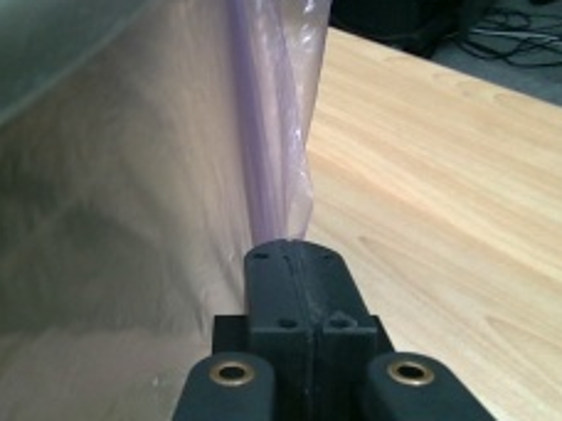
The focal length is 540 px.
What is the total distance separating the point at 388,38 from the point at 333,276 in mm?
1598

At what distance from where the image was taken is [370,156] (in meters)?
0.34

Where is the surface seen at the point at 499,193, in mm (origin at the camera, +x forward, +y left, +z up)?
(313, -123, 9)

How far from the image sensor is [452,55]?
5.561ft

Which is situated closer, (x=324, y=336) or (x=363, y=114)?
(x=324, y=336)

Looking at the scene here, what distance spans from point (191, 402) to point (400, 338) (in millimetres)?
198

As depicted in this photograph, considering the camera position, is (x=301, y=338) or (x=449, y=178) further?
(x=449, y=178)

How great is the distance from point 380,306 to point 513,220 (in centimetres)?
9.5

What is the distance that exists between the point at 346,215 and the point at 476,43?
1.62 metres

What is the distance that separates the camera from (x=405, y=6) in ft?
4.98

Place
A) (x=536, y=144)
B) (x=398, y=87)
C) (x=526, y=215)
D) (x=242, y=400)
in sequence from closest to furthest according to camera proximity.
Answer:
(x=242, y=400) → (x=526, y=215) → (x=536, y=144) → (x=398, y=87)

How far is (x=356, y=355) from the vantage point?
3.11 inches

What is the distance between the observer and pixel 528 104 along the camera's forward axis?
14.85 inches

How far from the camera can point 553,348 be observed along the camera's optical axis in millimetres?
239

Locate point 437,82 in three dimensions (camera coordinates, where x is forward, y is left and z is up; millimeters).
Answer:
(404, -113, 92)

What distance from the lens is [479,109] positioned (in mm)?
375

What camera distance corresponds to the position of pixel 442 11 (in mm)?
1662
